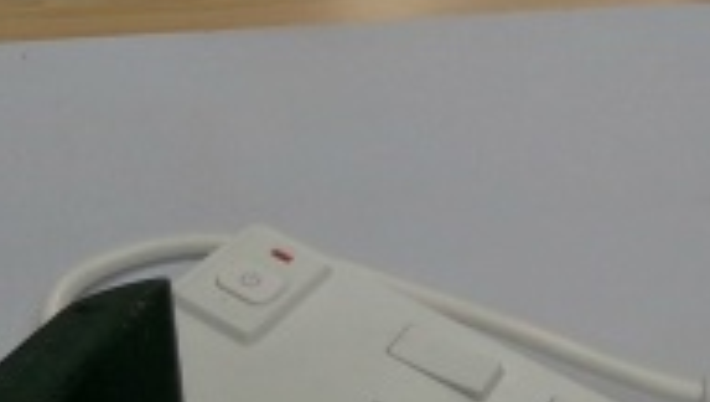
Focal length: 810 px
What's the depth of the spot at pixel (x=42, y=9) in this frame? Roughly 45 centimeters from the viewpoint.
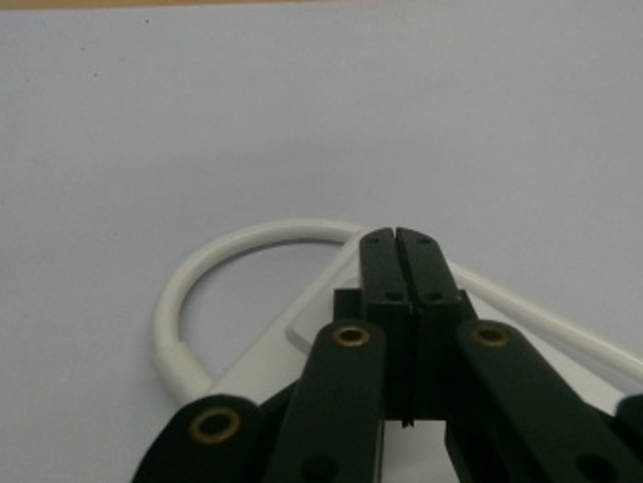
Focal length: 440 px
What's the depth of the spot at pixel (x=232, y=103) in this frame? Roughly 20 centimeters from the viewpoint.
